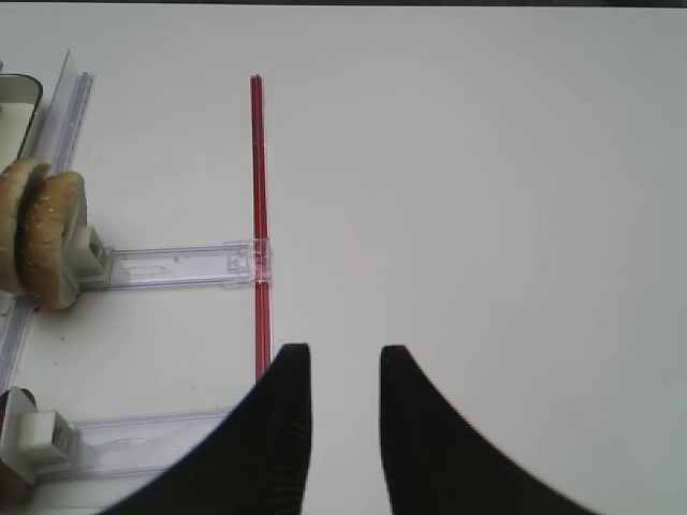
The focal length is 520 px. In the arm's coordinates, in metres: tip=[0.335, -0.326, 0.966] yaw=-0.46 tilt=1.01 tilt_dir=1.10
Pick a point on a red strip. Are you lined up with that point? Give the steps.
Red strip: at (259, 193)
Spot straight below the gripper: below the image
Error right in the image ≈ -0.067 m
Error up in the image ≈ 0.252 m
Image right, in the arm's axes = (cos(yaw), sin(yaw)) = (cos(-0.46), sin(-0.46)) = (0.896, -0.444)
Image up, in the arm's axes = (-sin(yaw), cos(yaw)) = (0.444, 0.896)
Move = error right * image right + error up * image up = -0.067 * (0.896, -0.444) + 0.252 * (0.444, 0.896) = (0.052, 0.256) m
Goal = tip + move = (0.335, -0.326) + (0.052, 0.256) = (0.387, -0.070) m
Distance to move = sqrt(0.052^2 + 0.256^2) = 0.261 m
Lined up (within 0.02 m)? 0.261 >= 0.02, so no
